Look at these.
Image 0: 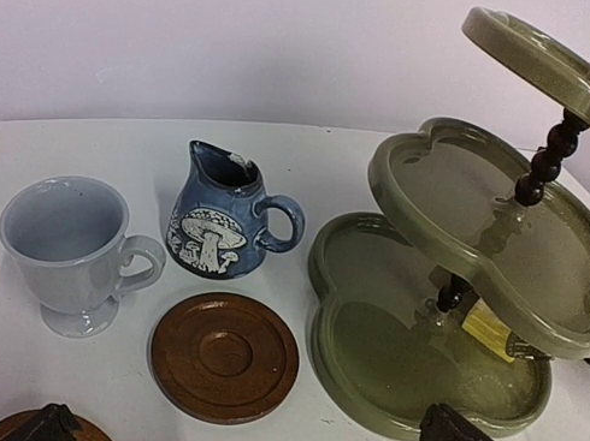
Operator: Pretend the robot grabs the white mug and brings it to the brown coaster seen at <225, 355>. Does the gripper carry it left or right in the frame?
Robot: right
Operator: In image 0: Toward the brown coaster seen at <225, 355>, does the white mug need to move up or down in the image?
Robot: down
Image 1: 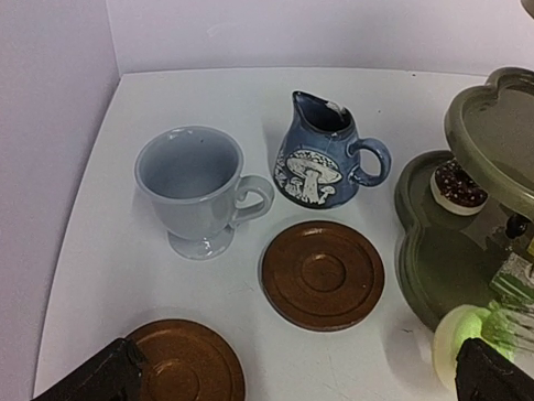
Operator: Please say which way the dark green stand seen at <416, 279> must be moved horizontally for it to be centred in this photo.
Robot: left
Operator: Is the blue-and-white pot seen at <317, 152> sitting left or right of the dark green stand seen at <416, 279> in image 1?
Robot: left
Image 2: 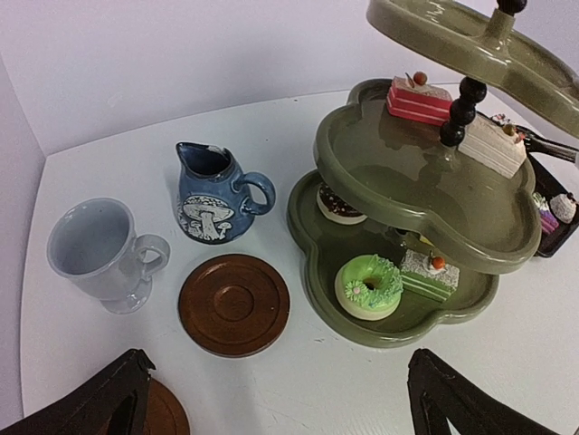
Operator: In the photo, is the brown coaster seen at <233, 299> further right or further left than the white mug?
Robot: right
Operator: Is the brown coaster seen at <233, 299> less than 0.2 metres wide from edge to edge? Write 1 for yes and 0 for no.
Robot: 1
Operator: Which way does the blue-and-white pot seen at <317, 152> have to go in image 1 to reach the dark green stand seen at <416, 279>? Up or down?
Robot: down
